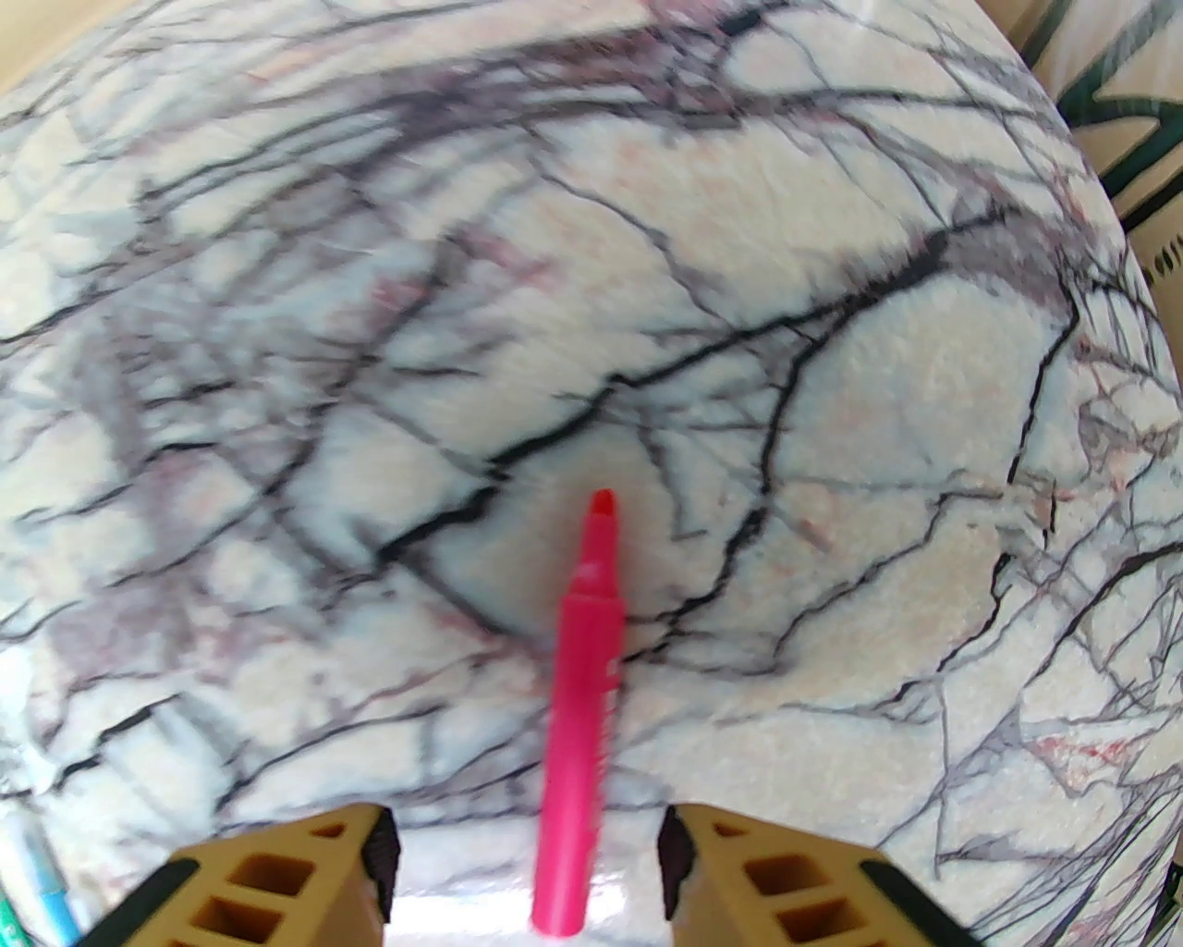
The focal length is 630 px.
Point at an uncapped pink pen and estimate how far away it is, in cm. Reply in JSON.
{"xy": [586, 694], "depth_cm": 13.6}
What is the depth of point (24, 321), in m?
0.181
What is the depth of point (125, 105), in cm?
19.5
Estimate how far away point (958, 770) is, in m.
0.137
